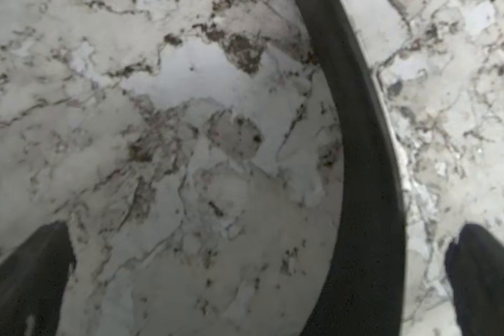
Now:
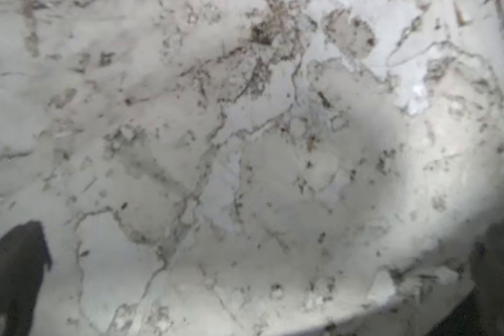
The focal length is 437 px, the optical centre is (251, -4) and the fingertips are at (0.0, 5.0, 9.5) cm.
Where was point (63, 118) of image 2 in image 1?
out of view
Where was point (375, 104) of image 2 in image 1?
[270, 203]
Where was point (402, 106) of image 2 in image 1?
[298, 200]
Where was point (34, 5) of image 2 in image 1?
out of view
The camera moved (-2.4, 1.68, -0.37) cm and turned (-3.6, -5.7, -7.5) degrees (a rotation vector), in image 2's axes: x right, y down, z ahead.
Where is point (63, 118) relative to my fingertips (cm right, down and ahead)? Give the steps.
Match in image 1: out of view, so can't triangulate
Depth by eye ≈ 11.8 cm
Right of the camera ≈ -5.1 cm
Down from the camera ≈ 3.1 cm
Offset = (right, down, depth) - fingertips = (-5.1, 3.1, 11.8) - (0.0, 5.0, 9.5) = (-5.1, -1.9, 2.3) cm
If I closed now, would that point be between the fingertips? no
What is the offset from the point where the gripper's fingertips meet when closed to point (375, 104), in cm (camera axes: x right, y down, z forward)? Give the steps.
Match in image 1: (270, 203)
Lens distortion: small
With the camera's turn undone = (270, 203) rotated by (3.6, 5.7, 7.5) degrees = (288, 175)
Disparity in x = 288 - 375 = -87 px
Pixels from centre = 288 - 251 = 37 px
Depth = (focal length · move right - pixels from centre · move ahead) / disparity = (437 · (-2.4) - 37 · (-0.37)) / (-87) = (-1048.8 - (-13.69)) / (-87) = -1035.11 / (-87) = 11.9 cm
Right of the camera ≈ 3.4 cm
Down from the camera ≈ 2.8 cm
Offset = (right, down, depth) - fingertips = (3.4, 2.8, 11.9) - (0.0, 5.0, 9.5) = (3.4, -2.2, 2.4) cm
If I closed now, would that point be between the fingertips? no
